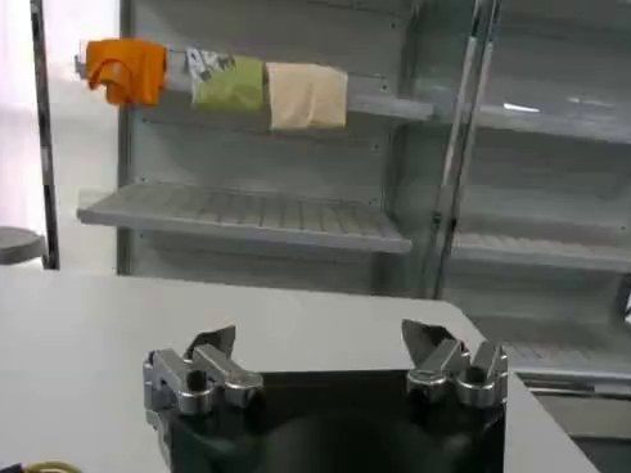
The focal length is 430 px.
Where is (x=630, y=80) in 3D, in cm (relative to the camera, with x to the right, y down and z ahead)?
(107.1, -53.0, 145.1)

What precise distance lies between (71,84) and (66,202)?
2.184ft

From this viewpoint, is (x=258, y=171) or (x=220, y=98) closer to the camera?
(x=220, y=98)

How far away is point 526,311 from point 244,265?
106.4 centimetres

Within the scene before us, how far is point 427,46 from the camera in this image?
1.235 metres

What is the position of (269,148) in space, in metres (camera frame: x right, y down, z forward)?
(-0.156, -0.296, 1.444)

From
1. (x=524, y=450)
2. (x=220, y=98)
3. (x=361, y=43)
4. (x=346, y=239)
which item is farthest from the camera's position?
(x=361, y=43)

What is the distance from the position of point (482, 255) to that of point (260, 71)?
76.3 cm

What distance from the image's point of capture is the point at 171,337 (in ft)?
1.553

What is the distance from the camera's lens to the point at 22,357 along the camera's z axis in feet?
1.332

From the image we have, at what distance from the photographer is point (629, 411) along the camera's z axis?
1.174 m

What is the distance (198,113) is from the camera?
139.9cm

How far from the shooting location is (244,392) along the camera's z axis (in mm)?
140

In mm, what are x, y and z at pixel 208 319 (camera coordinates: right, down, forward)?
(-131, 102, 521)

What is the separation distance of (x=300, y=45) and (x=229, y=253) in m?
0.730

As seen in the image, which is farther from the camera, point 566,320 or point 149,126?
point 566,320

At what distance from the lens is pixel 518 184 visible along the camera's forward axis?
1494 mm

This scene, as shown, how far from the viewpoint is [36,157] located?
163.1cm

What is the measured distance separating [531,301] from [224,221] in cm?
118.0

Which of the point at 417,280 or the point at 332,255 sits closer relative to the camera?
the point at 417,280

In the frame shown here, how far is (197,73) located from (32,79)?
0.949m

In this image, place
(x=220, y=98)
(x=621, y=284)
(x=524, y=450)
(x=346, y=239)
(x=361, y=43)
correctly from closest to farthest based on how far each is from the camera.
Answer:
(x=524, y=450) → (x=220, y=98) → (x=346, y=239) → (x=361, y=43) → (x=621, y=284)

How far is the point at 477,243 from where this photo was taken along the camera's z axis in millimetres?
1203
